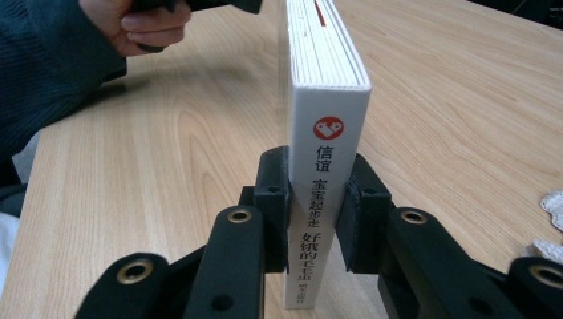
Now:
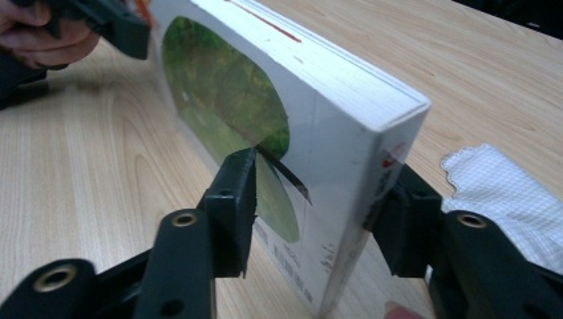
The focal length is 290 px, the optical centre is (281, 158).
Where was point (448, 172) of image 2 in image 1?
[551, 213]
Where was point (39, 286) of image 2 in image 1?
on the gripper
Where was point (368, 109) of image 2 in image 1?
moved
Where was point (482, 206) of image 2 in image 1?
out of view
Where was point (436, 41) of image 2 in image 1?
[513, 63]
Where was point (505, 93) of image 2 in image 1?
out of view
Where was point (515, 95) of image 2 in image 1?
out of view
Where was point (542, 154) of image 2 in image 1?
out of view
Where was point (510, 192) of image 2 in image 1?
out of view
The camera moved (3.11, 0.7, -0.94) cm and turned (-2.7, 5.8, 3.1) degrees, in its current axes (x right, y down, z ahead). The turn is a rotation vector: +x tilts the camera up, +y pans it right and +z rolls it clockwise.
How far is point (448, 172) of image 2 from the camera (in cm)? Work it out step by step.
In image 1: (551, 213)
Lens distortion: small
With the camera's turn undone = (551, 213) rotated by (2.7, -5.8, -3.1) degrees = (501, 182)
Disparity in x = 501 - 448 = 53 px
Pixels from centre = 501 - 281 = 220 px
Depth = (focal length × move right - pixels from centre × move ahead) / disparity = (290 × 3.11 - 220 × (-0.94)) / 53 = (901.9 - (-206.8)) / 53 = 1108.7 / 53 = 20.9 cm
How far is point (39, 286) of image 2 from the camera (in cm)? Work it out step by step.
In image 1: it moves with the camera, so can't triangulate
Depth by eye ≈ 5.1 cm
